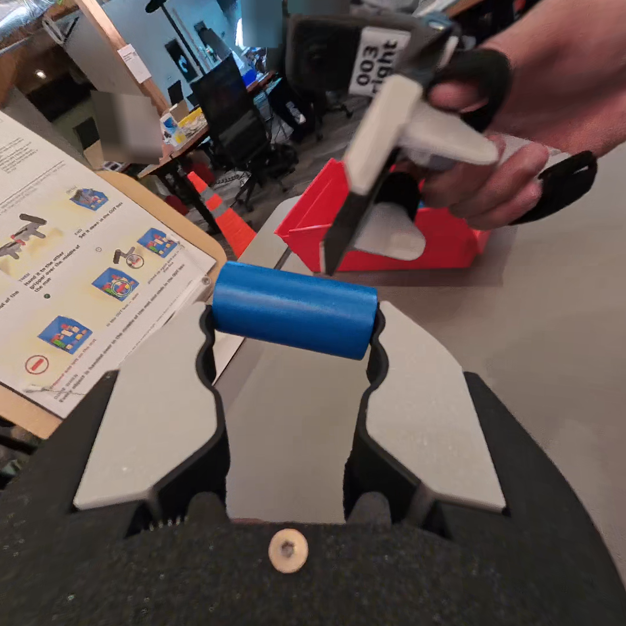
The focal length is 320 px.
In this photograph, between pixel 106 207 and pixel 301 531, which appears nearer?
pixel 301 531

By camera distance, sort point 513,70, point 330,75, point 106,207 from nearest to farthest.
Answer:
1. point 513,70
2. point 330,75
3. point 106,207

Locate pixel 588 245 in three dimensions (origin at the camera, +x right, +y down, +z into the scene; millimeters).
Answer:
(290, -70, 364)

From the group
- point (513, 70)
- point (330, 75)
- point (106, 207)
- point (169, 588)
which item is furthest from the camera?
point (106, 207)

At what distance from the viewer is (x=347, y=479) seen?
1.002 feet

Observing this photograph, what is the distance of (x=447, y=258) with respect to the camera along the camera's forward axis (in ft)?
1.365

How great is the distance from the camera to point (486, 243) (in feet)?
1.428

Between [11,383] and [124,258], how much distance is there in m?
0.199

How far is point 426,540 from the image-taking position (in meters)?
0.050

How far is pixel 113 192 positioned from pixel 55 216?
82 millimetres

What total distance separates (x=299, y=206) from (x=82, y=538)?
22.09 inches

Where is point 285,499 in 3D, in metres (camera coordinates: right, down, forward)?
(-0.030, 0.194, 0.321)

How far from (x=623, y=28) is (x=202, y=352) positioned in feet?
0.799

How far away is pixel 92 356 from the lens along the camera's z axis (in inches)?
14.79

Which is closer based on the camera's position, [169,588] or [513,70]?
[169,588]

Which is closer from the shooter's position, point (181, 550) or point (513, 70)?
point (181, 550)

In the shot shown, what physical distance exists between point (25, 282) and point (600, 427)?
59.3 centimetres

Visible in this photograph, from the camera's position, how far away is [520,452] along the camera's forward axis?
0.228 feet

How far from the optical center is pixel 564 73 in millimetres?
182

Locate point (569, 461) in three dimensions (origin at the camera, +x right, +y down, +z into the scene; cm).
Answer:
(18.8, 11.1, 24.5)

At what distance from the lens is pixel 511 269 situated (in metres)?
0.389

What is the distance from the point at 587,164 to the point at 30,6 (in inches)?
261.07

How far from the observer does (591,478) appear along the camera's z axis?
9.18 inches
